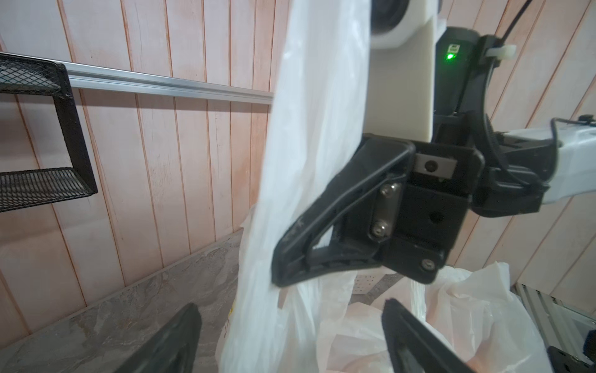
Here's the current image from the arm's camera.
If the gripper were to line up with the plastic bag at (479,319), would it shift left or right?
right
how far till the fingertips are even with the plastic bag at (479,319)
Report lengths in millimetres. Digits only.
147
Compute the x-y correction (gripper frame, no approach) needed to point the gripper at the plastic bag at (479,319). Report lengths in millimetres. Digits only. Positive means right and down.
298, 232
